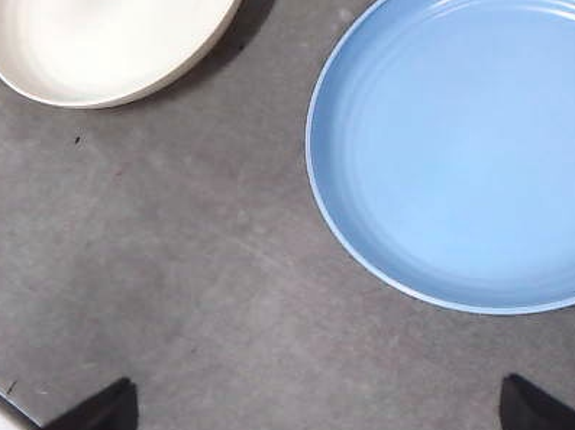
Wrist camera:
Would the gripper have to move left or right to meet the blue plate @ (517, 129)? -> For alignment with the blue plate @ (517, 129), the direction of travel is right.
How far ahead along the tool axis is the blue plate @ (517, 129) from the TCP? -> Ignoring sideways offset, the blue plate @ (517, 129) is ahead of the fingertips along the gripper's pointing direction by 238mm.
